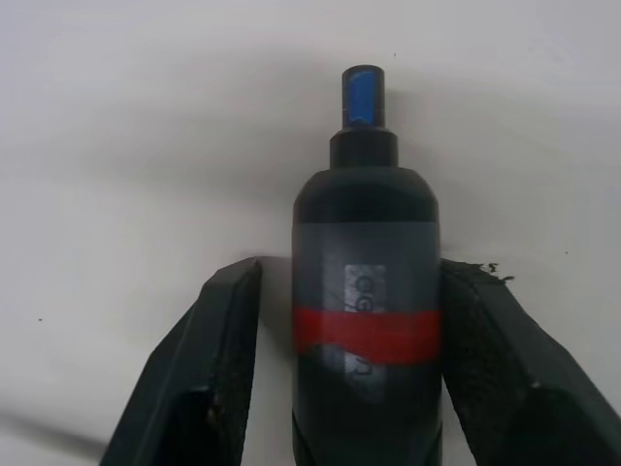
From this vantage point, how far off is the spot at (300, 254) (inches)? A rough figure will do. Roughly 3 in.
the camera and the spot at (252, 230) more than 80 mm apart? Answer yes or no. yes
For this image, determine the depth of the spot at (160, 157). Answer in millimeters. Estimated at 110 mm.
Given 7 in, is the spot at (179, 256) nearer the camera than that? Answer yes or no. yes
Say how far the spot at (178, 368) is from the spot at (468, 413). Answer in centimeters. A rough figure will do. Close to 5 cm.
